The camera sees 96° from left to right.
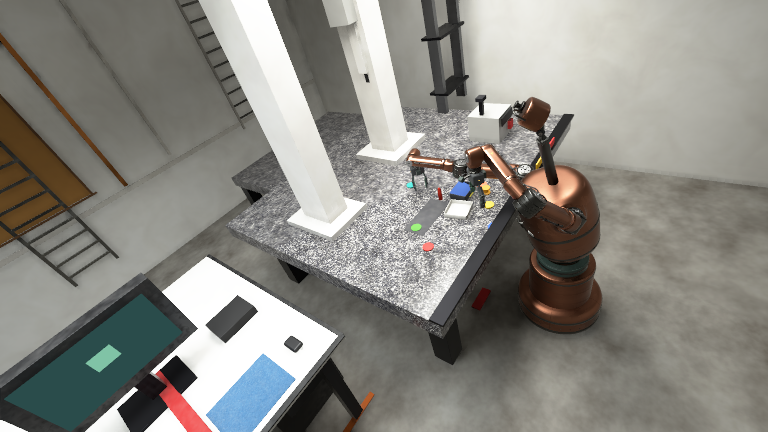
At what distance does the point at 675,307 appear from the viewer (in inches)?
89.66

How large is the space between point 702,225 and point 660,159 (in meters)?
0.75

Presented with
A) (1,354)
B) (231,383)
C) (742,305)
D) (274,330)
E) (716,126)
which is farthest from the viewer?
(1,354)

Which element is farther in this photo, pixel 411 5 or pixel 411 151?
pixel 411 5

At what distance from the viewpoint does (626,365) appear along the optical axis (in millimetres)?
2085

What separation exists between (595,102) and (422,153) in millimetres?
1709

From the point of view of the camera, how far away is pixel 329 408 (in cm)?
231.3

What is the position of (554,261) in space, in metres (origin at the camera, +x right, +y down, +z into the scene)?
(0.991, 0.264, 2.019)

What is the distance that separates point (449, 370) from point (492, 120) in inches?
72.71

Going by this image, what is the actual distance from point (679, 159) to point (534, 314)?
212.5 centimetres

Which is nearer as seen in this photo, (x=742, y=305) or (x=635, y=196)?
(x=742, y=305)

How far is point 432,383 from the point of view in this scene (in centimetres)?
227.7

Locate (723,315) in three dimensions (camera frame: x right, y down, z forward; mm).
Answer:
(2119, 621, 2169)

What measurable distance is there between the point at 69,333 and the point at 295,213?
144.8 centimetres

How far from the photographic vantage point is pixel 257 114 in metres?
2.08

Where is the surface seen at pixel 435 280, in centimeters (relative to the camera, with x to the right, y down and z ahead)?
(27.8, 34.9, 187.7)

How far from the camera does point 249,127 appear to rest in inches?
181.47

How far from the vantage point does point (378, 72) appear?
2.61m

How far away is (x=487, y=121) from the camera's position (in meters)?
2.71

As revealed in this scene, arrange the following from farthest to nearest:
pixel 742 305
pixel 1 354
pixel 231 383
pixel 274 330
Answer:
pixel 1 354 → pixel 742 305 → pixel 274 330 → pixel 231 383

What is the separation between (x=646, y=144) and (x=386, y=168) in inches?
94.16

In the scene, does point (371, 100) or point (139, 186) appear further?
point (139, 186)

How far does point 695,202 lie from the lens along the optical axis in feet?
9.50
